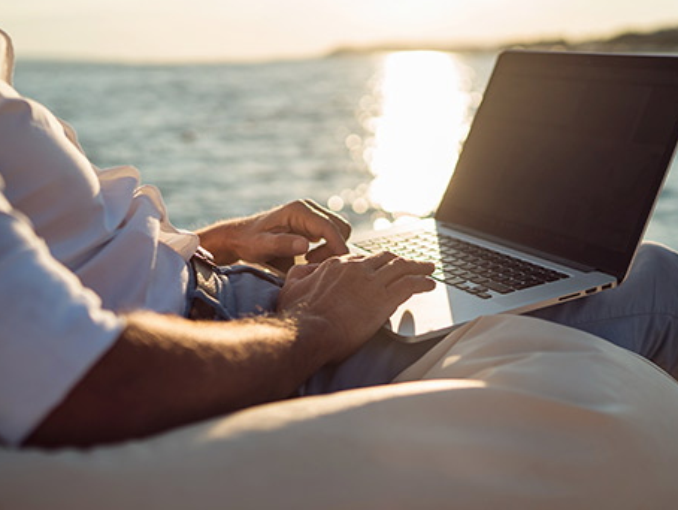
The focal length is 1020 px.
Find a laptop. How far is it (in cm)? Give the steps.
Position in the image: (547, 186)
Opposite edges: (397, 335), (672, 57)
Span in the image = √((672 - 397)² + (335 - 57)²) = 391 px
True span ≈ 42.2 cm
Depth = focal length · true span / span in the image = 1020 · 42.2 / 391 = 110.1 cm
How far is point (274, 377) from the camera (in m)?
0.769
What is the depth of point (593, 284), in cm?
98.7
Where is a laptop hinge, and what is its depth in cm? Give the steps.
Position in the image: (521, 249)
Opposite edges: (439, 222), (613, 275)
Span in the image = √((613 - 439)² + (275 - 222)²) = 182 px
True span ≈ 19.7 cm
Depth = focal length · true span / span in the image = 1020 · 19.7 / 182 = 110.4 cm
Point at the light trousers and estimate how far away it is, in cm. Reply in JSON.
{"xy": [663, 334], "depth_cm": 101.8}
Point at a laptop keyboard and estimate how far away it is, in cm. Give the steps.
Position in the image: (465, 263)
Opposite edges: (356, 243), (566, 277)
Span in the image = √((566 - 356)² + (277 - 243)²) = 213 px
True span ≈ 22.2 cm
Depth = focal length · true span / span in the image = 1020 · 22.2 / 213 = 106.3 cm
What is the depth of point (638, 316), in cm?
100.1
